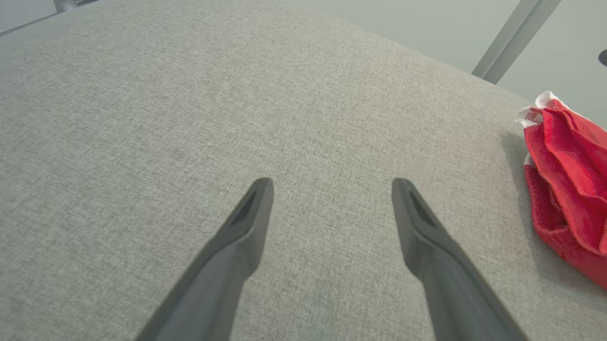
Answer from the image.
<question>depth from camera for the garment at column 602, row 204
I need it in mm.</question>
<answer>152</answer>
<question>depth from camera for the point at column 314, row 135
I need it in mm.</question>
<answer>212</answer>
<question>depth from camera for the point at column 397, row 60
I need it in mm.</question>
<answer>333</answer>
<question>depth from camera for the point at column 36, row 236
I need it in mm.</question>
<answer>140</answer>
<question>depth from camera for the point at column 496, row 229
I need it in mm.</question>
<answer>189</answer>
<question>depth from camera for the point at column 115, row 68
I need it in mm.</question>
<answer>222</answer>
